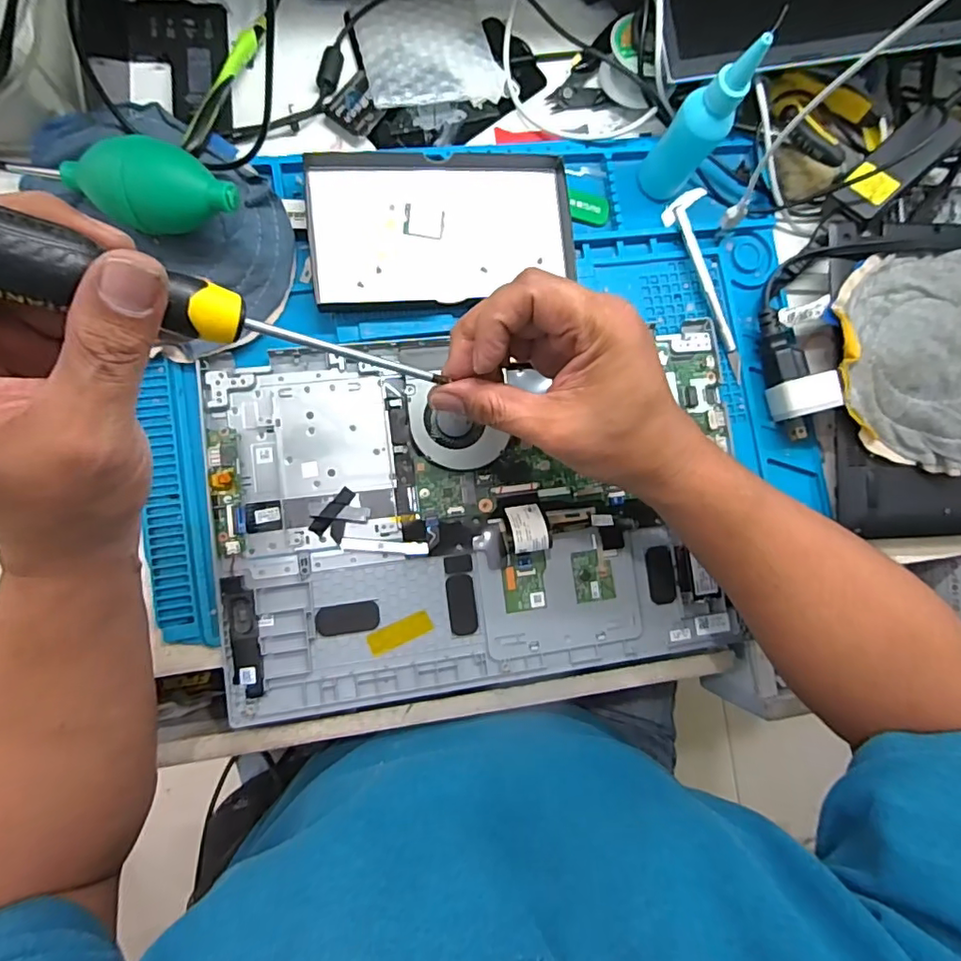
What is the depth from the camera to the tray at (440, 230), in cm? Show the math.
Edges: (306, 228), (571, 223)
Real span parallel to the image plane ≈ 18.2 cm
Span in pixels = √((571 − 306)² + (228 − 223)²) = 265 px
Focal length ≈ 540 px
Distance = focal length × real span / span in pixels = 540 × 18.2 / 265 = 37.1 cm
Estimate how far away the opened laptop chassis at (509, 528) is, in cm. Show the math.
Edges: (217, 603), (727, 603)
Real span parallel to the image plane ≈ 34.8 cm
Span in pixels = 727 − 217 = 510 px
Distance = focal length × real span / span in pixels = 540 × 34.8 / 510 = 36.8 cm
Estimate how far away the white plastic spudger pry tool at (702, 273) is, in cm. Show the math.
Edges: (697, 187), (737, 382)
Real span parallel to the image plane ≈ 14.9 cm
Span in pixels = √((737 − 697)² + (382 − 187)²) = 199 px
Distance = focal length × real span / span in pixels = 540 × 14.9 / 199 = 40.4 cm
